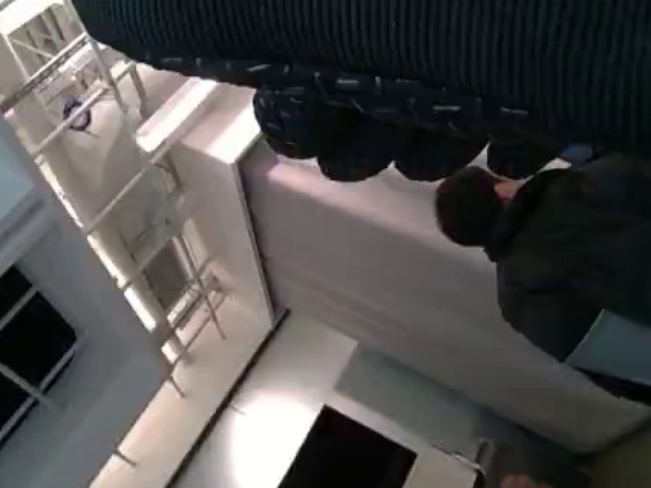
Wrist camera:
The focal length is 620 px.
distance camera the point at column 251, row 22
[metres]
0.072 m
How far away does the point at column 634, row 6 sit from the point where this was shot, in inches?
2.1 in
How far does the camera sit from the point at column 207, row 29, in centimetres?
7.6 cm
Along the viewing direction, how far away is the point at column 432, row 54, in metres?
0.064 m
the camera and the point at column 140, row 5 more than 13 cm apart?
No
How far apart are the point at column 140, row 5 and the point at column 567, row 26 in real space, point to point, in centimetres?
5.2 cm
